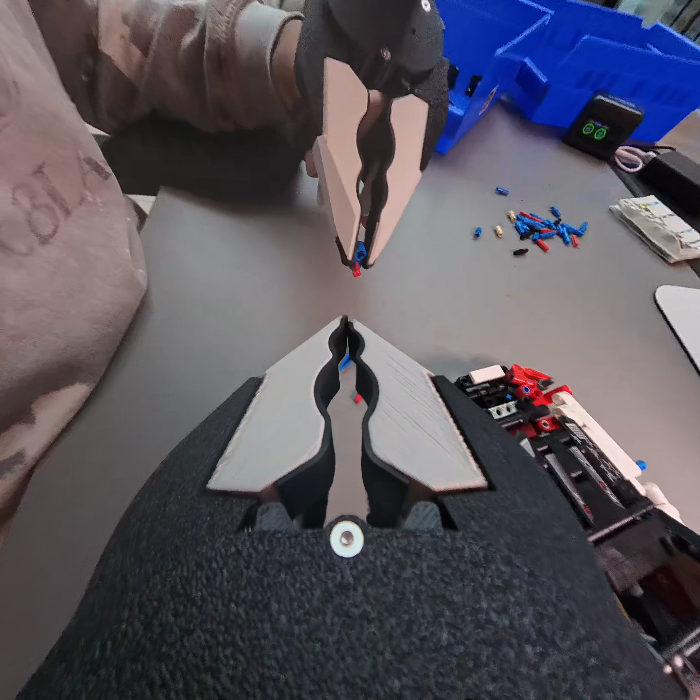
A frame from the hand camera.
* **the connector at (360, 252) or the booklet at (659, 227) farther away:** booklet
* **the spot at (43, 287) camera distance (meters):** 0.15
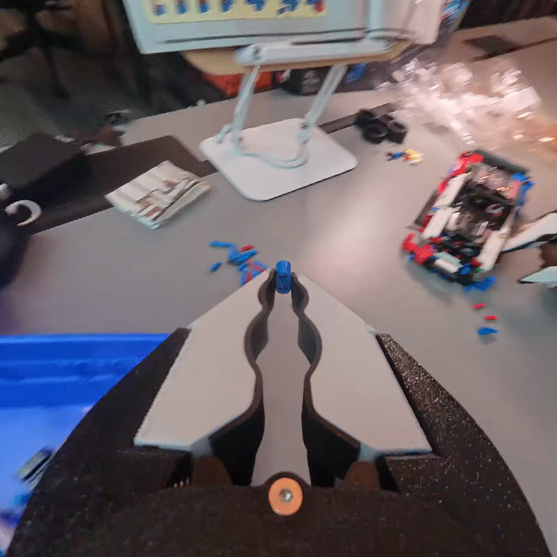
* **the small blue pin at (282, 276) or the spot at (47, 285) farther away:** spot at (47, 285)
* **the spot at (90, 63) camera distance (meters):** 2.10
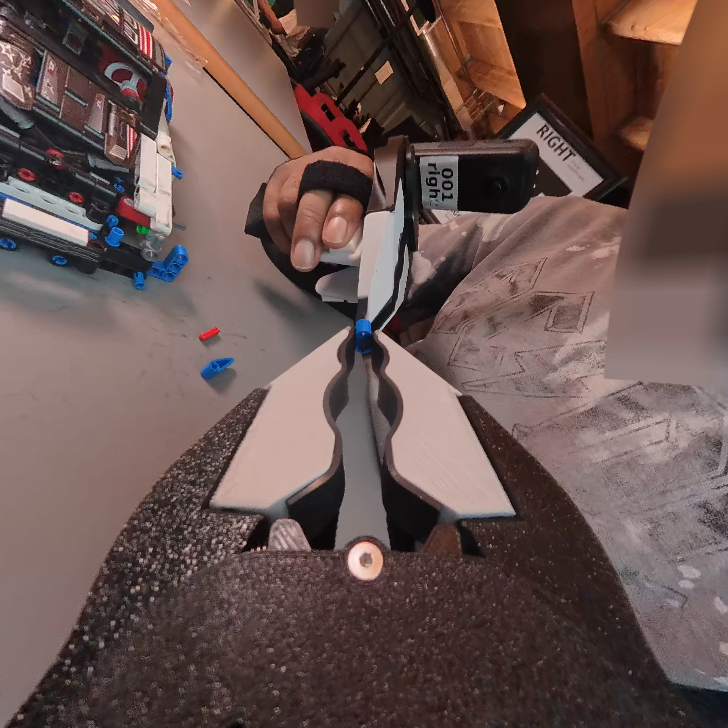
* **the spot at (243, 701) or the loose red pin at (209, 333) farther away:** loose red pin at (209, 333)
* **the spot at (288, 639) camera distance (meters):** 0.04
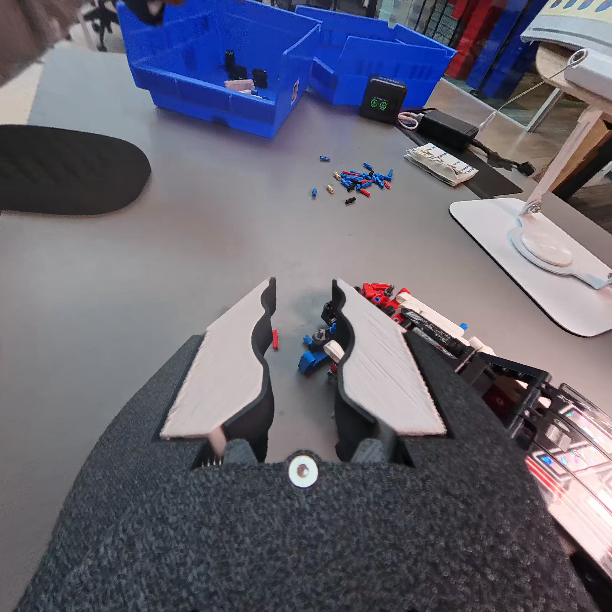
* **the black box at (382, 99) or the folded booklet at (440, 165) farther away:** black box
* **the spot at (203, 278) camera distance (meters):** 0.23
